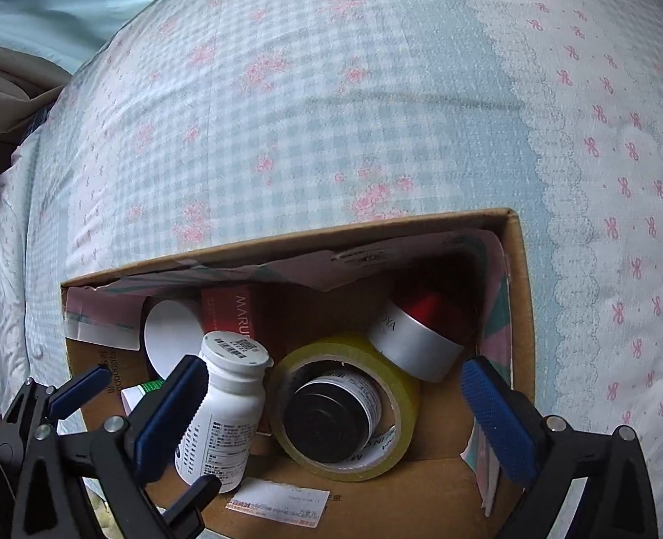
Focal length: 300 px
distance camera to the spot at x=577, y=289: 151 mm.
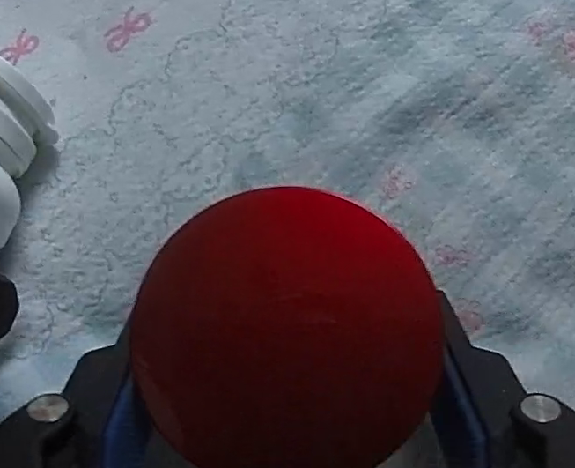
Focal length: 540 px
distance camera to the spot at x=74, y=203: 133 mm.
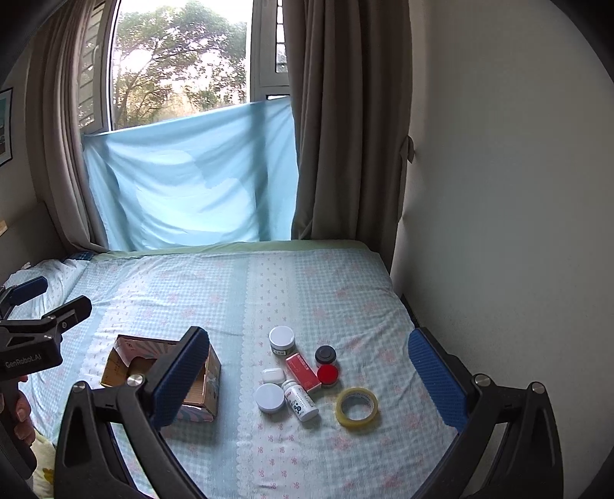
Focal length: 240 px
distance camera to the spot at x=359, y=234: 1118 mm.
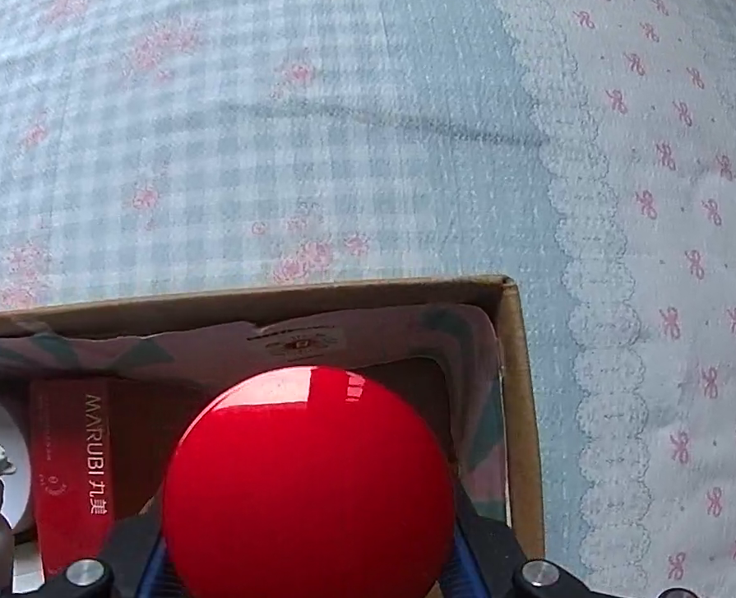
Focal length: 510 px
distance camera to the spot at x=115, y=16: 262 mm.
